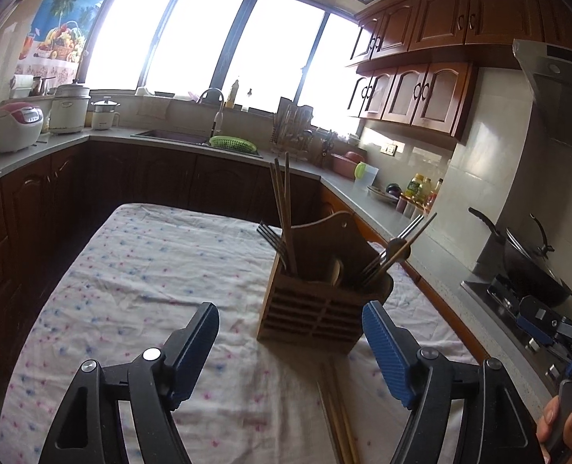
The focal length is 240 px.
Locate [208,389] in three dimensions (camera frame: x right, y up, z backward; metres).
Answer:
(-0.089, -0.180, -0.237)

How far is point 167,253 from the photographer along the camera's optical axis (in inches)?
17.03

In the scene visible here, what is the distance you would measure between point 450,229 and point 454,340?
0.686 metres

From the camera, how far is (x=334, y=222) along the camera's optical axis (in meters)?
0.305

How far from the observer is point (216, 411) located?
21.3 cm

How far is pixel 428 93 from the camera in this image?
3.329 ft

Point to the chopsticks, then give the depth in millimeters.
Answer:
(340, 425), 220 millimeters

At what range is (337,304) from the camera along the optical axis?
0.296 m

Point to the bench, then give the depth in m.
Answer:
(129, 287), 0.322 m

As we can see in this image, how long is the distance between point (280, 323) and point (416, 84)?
4.857ft

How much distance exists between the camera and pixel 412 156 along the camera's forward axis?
1527mm

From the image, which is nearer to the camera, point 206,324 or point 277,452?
point 206,324

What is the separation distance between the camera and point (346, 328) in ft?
1.040

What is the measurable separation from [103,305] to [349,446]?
36.2cm

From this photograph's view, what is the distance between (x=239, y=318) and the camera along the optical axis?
345mm

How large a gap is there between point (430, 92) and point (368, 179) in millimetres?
741

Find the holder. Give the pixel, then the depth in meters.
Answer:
[318, 287], 0.284 meters

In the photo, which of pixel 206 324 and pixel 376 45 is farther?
pixel 376 45

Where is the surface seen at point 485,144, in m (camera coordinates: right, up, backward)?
(0.803, 0.361, -0.721)

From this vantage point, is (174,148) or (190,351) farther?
(174,148)
